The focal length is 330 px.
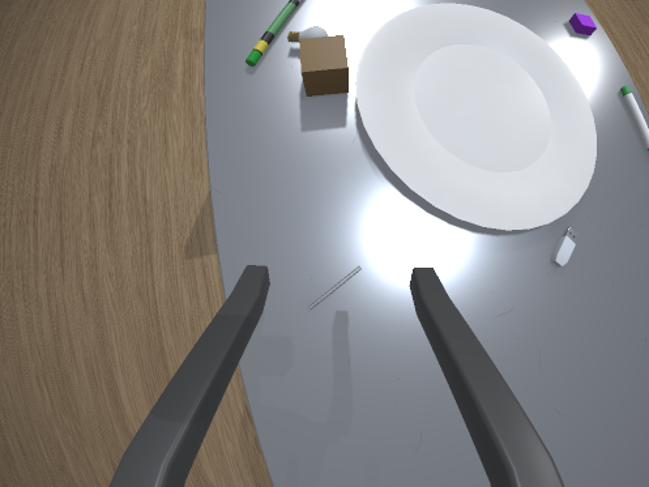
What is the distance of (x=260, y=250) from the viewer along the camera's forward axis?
0.875ft

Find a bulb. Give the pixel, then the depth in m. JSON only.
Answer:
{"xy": [307, 33], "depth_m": 0.266}

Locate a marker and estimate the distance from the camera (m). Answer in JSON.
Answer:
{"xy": [276, 25], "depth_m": 0.284}

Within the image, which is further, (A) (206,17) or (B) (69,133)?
(B) (69,133)

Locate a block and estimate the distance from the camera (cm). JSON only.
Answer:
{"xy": [324, 65], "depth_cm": 24.2}

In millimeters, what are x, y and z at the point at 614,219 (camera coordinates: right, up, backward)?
(297, 24, -244)

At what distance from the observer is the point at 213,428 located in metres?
0.978

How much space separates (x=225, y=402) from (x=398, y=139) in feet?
3.412

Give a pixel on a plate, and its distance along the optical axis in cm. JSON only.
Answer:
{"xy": [477, 115], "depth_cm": 26.3}

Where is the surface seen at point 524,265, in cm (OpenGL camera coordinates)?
(17.3, -1.9, -24.8)

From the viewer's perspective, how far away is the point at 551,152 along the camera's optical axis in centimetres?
25.2

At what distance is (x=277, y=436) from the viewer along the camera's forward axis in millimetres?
246

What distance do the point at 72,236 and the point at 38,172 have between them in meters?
0.490

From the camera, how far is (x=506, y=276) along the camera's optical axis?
24.8cm

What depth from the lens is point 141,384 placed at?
3.334 ft

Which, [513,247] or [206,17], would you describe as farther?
[206,17]

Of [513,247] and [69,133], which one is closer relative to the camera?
[513,247]

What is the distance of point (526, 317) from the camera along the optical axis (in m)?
0.242

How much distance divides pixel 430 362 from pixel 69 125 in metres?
1.767

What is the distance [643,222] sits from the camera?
0.785 feet

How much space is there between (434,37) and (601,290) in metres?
0.303

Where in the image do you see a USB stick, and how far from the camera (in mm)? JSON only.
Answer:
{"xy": [564, 247], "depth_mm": 236}
